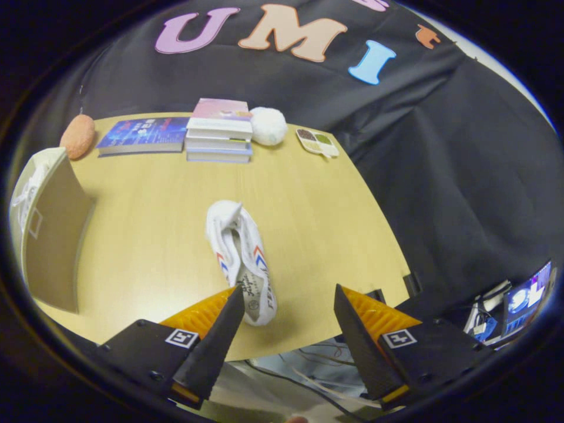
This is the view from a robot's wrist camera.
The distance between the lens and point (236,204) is 35.9 centimetres.
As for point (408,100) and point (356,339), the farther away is point (408,100).
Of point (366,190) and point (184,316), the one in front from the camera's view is point (184,316).
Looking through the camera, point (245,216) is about 32.7 centimetres away.
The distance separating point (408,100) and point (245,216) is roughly 109.3 centimetres.
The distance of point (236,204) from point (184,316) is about 28.4 centimetres.
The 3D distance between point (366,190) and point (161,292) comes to 63.5 centimetres.
